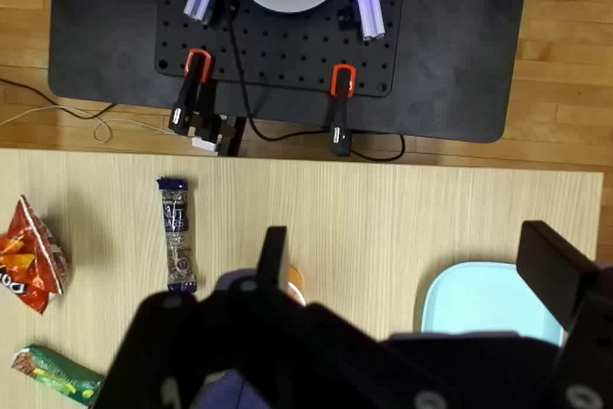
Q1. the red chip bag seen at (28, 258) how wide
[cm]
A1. 10.7 cm, roughly.

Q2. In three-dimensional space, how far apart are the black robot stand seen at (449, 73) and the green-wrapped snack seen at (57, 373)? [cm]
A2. approx 68.1 cm

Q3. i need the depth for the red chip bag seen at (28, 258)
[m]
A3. Approximately 0.549 m.

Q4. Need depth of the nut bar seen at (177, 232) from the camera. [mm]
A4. I'd say 590 mm.

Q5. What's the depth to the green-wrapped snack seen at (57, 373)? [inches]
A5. It's about 24.2 in away.

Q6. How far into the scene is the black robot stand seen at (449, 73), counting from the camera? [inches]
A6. Somewhere near 21.5 in.

